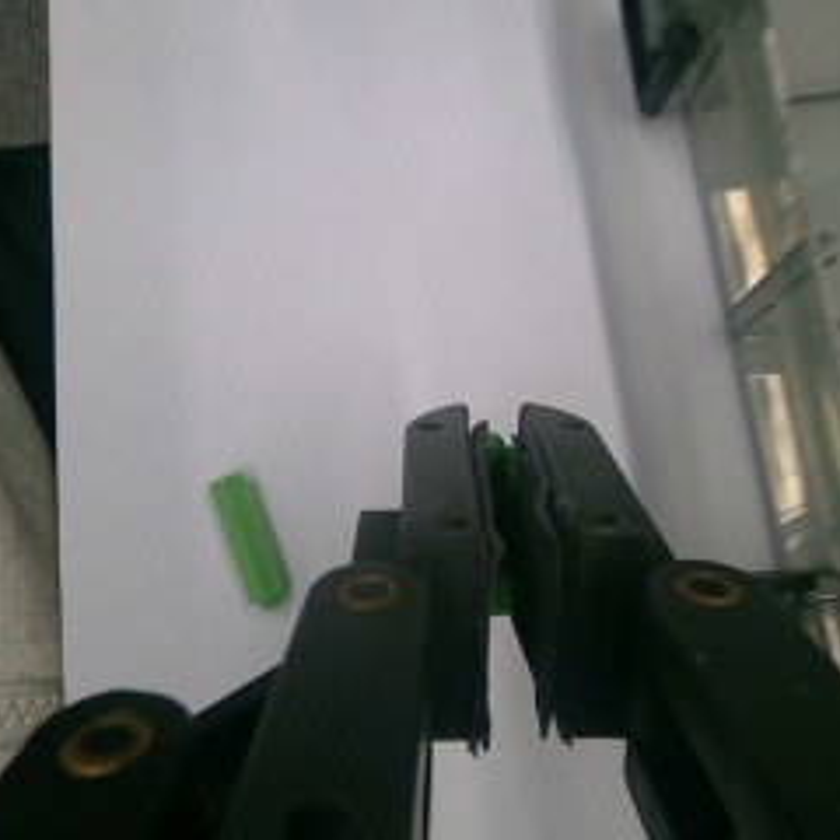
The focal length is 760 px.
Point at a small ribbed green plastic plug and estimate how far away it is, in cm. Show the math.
Location: (236, 502)
Edge pixels: (230, 478), (272, 604)
Size in pixels = √((272 - 230)² + (604 - 478)²) = 133 px
True size ≈ 2.5 cm
Depth = focal length × true size / size in pixels = 760 × 2.5 / 133 = 14.3 cm
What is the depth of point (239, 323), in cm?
15.2
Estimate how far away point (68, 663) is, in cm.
14.1
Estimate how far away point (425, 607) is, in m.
0.07
